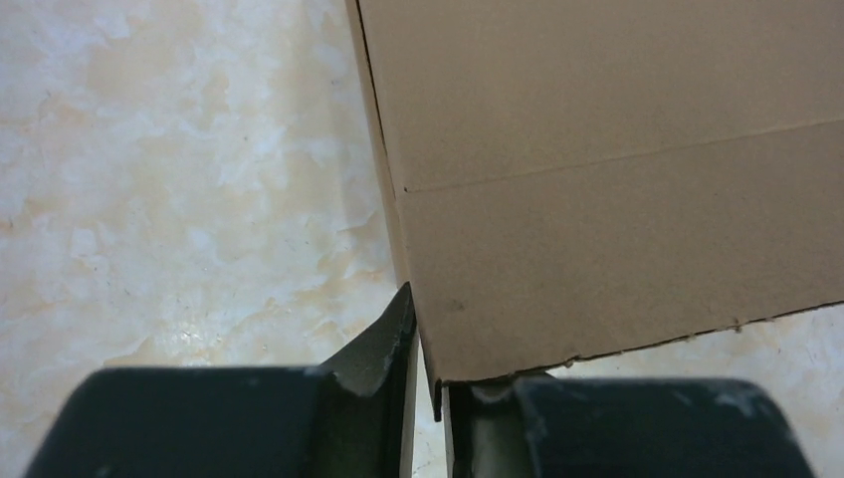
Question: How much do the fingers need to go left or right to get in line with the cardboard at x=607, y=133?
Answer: Right: 5.2 centimetres.

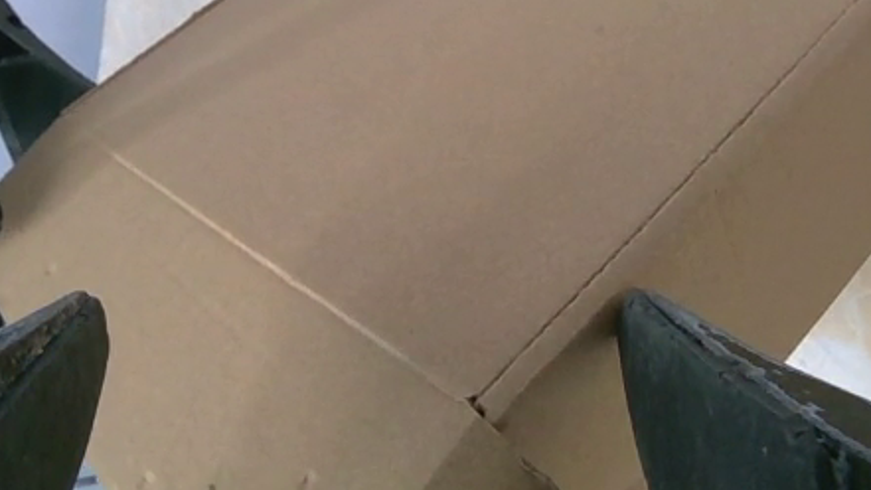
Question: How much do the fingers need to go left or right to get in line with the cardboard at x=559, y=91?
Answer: Right: 4.4 centimetres.

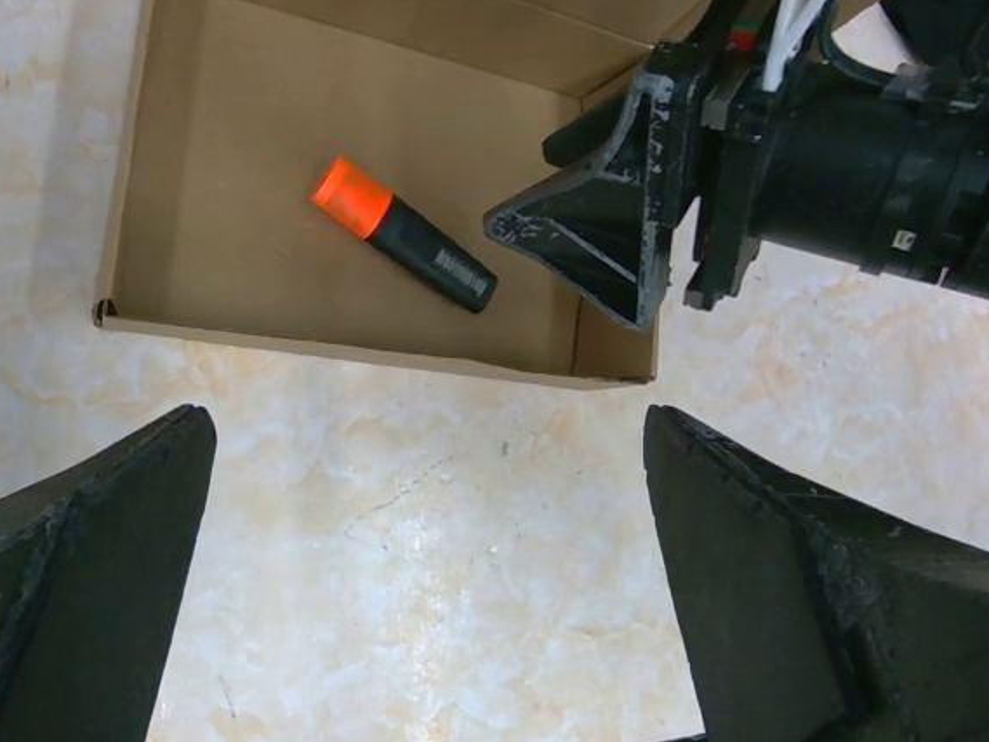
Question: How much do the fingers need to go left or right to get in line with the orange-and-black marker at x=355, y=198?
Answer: Left: 3.4 centimetres.

